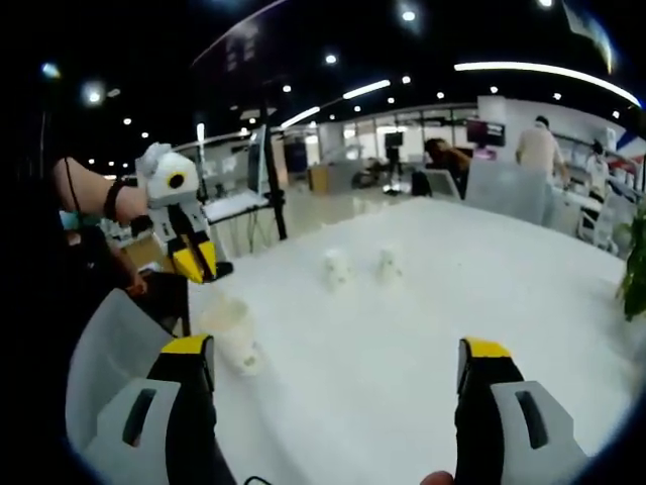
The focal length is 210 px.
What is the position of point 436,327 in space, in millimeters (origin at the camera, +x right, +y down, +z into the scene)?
(169, 135, 307)

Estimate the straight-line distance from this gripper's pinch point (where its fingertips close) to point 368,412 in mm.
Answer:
161

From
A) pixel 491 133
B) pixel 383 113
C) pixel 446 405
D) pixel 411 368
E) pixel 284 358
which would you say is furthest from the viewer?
pixel 383 113

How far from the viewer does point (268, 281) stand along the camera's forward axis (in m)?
0.496

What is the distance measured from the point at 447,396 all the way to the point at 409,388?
0.177 ft

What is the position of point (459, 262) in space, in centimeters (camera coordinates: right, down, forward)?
(32.0, 4.2, 47.9)

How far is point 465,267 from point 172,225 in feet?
1.935

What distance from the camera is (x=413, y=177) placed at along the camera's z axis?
14.069 ft

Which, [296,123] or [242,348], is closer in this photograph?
[242,348]

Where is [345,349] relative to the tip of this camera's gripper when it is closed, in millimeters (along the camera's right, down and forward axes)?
(6, 100, 169)

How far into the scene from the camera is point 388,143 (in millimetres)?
4321

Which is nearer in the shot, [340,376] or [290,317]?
[340,376]

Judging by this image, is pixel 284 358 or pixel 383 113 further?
pixel 383 113

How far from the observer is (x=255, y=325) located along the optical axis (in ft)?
1.164

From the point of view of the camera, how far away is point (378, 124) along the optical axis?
521.1cm

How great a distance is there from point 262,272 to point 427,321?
0.411 m

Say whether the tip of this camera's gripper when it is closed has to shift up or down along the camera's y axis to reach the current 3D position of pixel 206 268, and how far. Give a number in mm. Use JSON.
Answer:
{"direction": "up", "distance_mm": 28}

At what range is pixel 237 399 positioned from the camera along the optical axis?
21.4 centimetres

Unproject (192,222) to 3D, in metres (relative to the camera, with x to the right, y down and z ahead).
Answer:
(-0.192, -0.031, 0.243)

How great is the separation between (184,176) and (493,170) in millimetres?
1182

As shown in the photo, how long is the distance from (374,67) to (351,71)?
478 millimetres

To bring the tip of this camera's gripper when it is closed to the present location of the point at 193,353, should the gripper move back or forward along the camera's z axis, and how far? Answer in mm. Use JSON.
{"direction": "back", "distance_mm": 57}

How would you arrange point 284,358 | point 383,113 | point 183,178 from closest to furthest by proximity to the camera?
point 183,178 < point 284,358 < point 383,113

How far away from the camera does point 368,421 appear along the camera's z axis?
184 millimetres

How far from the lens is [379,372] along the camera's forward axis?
0.821ft

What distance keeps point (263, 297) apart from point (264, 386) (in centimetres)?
22.1

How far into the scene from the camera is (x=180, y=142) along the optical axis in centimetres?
435.7
